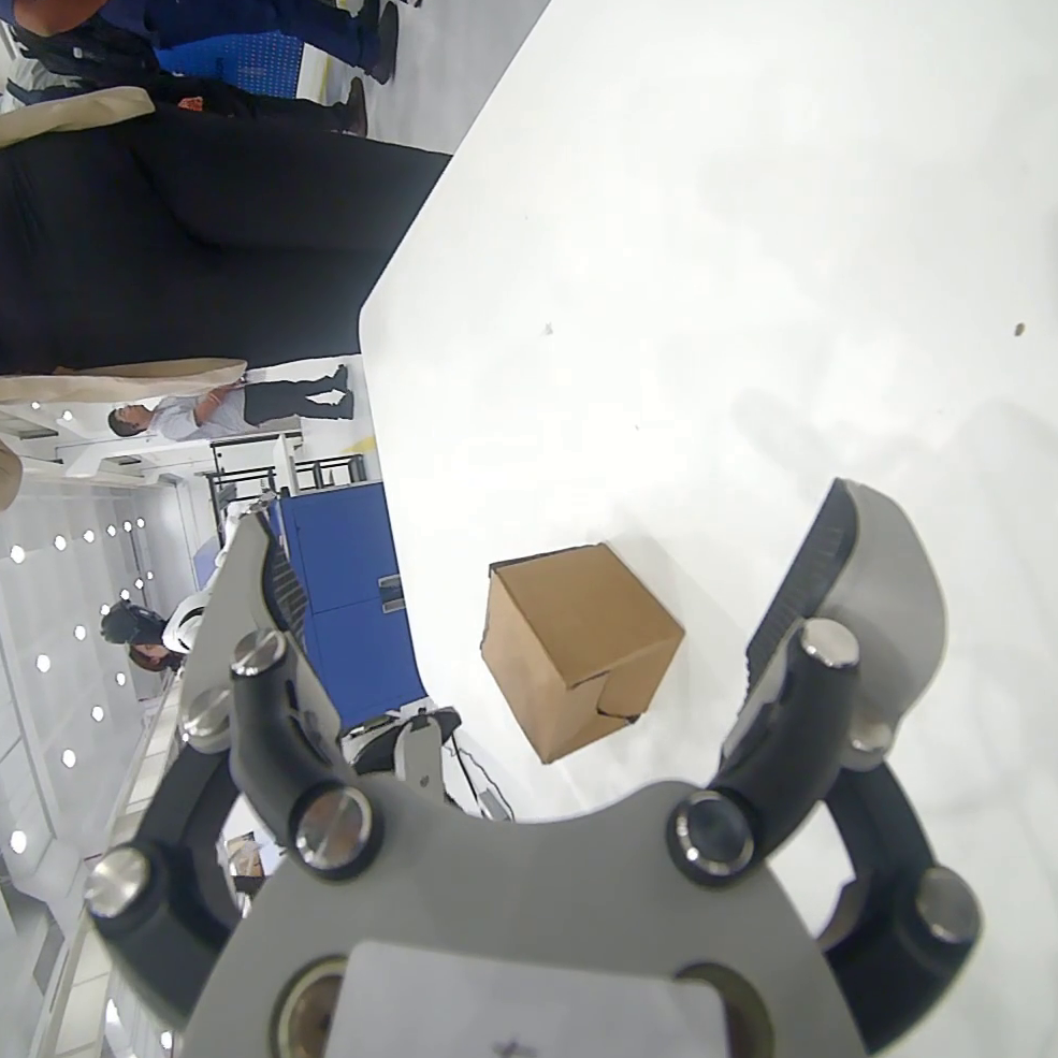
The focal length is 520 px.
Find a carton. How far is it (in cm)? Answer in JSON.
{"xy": [577, 642], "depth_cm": 26.4}
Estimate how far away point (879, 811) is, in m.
0.07
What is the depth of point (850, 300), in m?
0.19
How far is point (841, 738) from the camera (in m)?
0.06
